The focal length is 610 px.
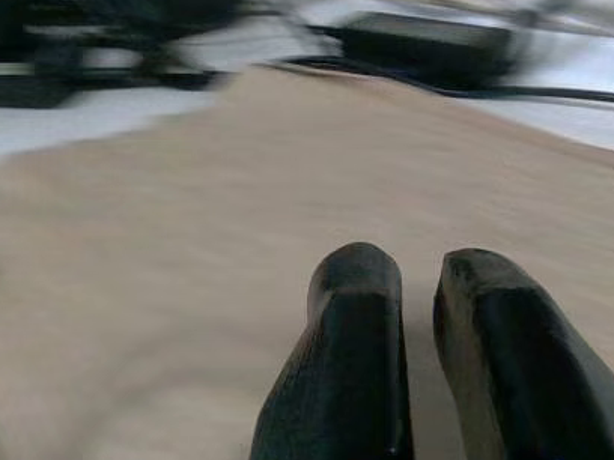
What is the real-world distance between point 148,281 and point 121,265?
16 millimetres

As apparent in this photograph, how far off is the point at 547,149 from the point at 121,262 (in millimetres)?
189

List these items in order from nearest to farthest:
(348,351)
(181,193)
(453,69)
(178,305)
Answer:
(348,351)
(178,305)
(181,193)
(453,69)

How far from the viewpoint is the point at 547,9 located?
1.207 ft

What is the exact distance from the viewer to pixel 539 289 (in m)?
0.077

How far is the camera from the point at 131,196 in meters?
0.259

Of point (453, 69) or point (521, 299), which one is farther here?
point (453, 69)

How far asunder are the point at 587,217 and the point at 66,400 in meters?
0.184

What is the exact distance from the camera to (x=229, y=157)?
0.933 ft

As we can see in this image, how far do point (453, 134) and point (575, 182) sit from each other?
0.069 meters

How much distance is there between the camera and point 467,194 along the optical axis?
24.1 centimetres

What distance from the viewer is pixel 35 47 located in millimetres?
390

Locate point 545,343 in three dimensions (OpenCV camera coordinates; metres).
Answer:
(0.027, 0.013, 0.066)

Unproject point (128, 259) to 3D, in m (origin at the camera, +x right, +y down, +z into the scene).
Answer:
(-0.062, 0.010, 0.219)

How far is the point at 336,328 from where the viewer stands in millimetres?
71

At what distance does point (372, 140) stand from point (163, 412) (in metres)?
0.173

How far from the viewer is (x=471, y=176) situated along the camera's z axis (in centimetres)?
25.4

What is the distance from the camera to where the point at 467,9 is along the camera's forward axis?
1.292 feet

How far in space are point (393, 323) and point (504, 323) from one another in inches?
0.52

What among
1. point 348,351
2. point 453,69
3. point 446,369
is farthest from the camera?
point 453,69

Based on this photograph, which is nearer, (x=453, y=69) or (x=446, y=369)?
(x=446, y=369)

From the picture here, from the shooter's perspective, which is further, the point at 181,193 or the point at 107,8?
the point at 107,8

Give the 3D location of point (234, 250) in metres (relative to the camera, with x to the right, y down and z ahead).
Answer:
(-0.025, 0.007, 0.219)
